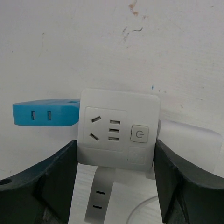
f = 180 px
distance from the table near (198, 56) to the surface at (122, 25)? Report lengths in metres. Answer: 0.121 m
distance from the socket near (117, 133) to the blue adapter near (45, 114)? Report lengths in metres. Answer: 0.053 m
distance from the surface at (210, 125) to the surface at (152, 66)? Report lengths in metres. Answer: 0.113 m
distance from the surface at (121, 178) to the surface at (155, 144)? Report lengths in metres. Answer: 0.119 m
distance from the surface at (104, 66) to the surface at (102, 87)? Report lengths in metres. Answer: 0.031 m
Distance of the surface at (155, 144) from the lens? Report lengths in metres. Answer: 0.133 m
